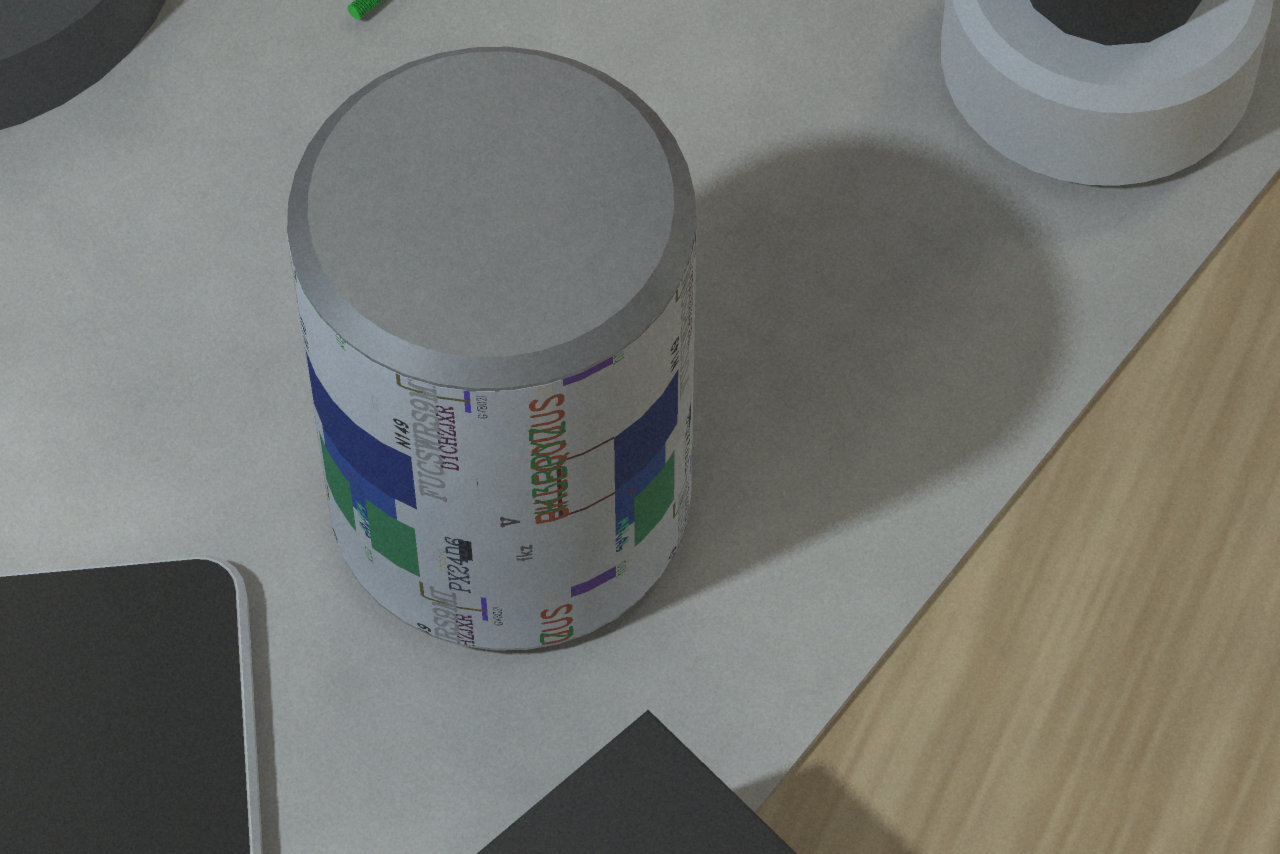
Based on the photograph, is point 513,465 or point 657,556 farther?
point 657,556

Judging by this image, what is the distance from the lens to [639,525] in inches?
28.50

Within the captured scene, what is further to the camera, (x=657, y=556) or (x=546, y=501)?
(x=657, y=556)

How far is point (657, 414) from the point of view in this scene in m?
0.696

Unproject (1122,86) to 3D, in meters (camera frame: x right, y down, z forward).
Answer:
(0.100, -0.071, 0.777)

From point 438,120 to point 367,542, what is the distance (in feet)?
0.307

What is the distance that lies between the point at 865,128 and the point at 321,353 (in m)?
0.179

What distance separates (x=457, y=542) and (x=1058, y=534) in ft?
0.438

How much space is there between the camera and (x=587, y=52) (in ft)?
2.705

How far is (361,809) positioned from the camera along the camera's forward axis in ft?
2.404

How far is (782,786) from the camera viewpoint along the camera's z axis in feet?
2.420

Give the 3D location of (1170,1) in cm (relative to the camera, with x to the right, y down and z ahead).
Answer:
(11.0, -8.8, 77.3)

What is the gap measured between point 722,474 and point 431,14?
0.437ft

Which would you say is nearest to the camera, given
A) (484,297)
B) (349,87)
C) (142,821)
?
(484,297)

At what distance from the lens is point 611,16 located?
0.829m

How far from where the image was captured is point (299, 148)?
0.812m

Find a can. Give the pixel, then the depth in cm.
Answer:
[499,342], 65.8 cm

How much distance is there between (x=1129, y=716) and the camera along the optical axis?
745mm
